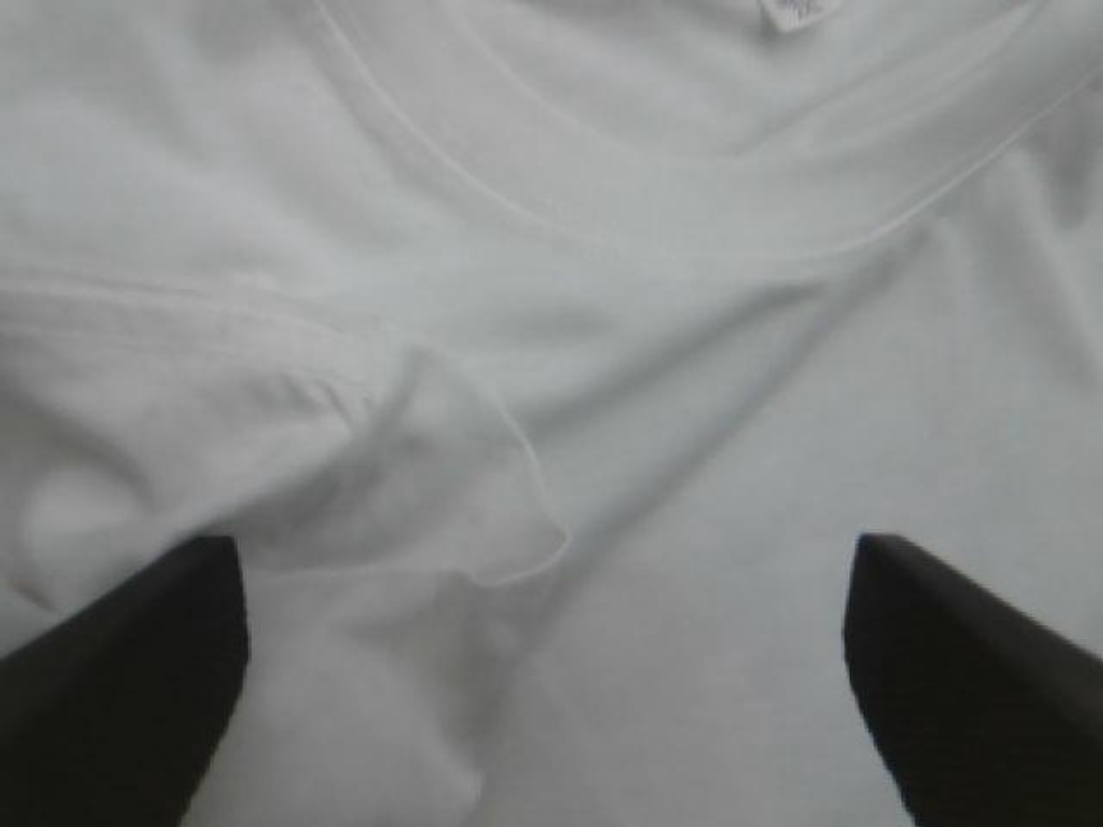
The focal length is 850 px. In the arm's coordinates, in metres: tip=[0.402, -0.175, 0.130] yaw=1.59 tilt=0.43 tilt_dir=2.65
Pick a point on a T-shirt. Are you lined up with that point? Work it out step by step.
T-shirt: pixel (605, 345)
Going straight down, the gripper lands at: (499, 535)
Error right in the image: about 0.023 m
Error up in the image: about 0.037 m
Image right, in the arm's axes = (cos(yaw), sin(yaw)) = (cos(1.59), sin(1.59)) = (-0.019, 1.000)
Image up, in the arm's axes = (-sin(yaw), cos(yaw)) = (-1.000, -0.019)
Move = error right * image right + error up * image up = 0.023 * (-0.019, 1.000) + 0.037 * (-1.000, -0.019) = (-0.037, 0.022) m
Target = tip + move = (0.402, -0.175) + (-0.037, 0.022) = (0.365, -0.153) m
Distance to move = sqrt((-0.037)^2 + 0.022^2) = 0.043 m
Lined up (within 0.02 m)? 0.043 >= 0.02, so no
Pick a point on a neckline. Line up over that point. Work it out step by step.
Neckline: pixel (605, 226)
Going straight down, the gripper lands at: (499, 535)
Error right in the image: about 0.022 m
Error up in the image: about 0.061 m
Image right, in the arm's axes = (cos(yaw), sin(yaw)) = (cos(1.59), sin(1.59)) = (-0.019, 1.000)
Image up, in the arm's axes = (-sin(yaw), cos(yaw)) = (-1.000, -0.019)
Move = error right * image right + error up * image up = 0.022 * (-0.019, 1.000) + 0.061 * (-1.000, -0.019) = (-0.061, 0.021) m
Target = tip + move = (0.402, -0.175) + (-0.061, 0.021) = (0.341, -0.154) m
Distance to move = sqrt((-0.061)^2 + 0.021^2) = 0.065 m
Lined up before the move (within 0.02 m)? 0.065 >= 0.02, so no
